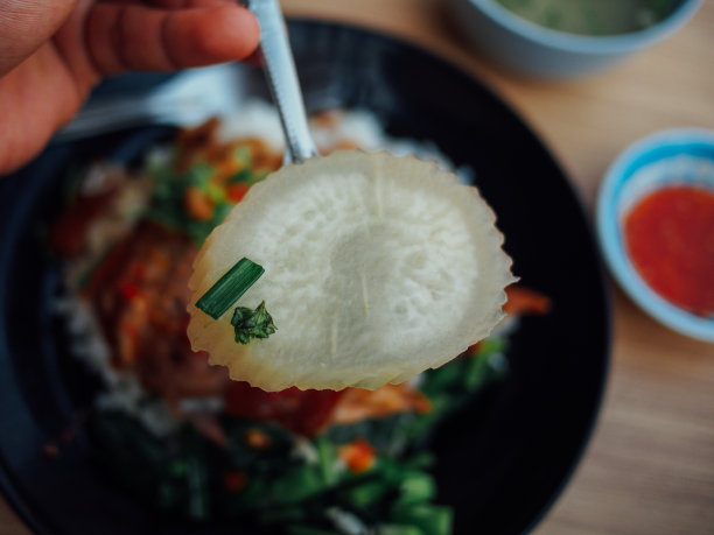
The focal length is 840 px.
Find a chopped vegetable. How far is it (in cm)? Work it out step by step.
Location: (230, 288)
Edges: (205, 312), (256, 264)
Apparent size = √((256 − 205)² + (312 − 264)²) = 70 px
True size ≈ 1.2 cm
Depth = focal length × true size / apparent size = 840 × 1.2 / 70 = 14.4 cm
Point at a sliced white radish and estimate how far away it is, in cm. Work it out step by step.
Location: (356, 272)
Edges: (190, 307), (501, 241)
Apparent size = √((501 − 190)² + (307 − 241)²) = 318 px
True size ≈ 5.8 cm
Depth = focal length × true size / apparent size = 840 × 5.8 / 318 = 15.3 cm
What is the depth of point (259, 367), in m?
0.149
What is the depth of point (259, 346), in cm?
14.9
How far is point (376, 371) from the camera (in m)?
0.148
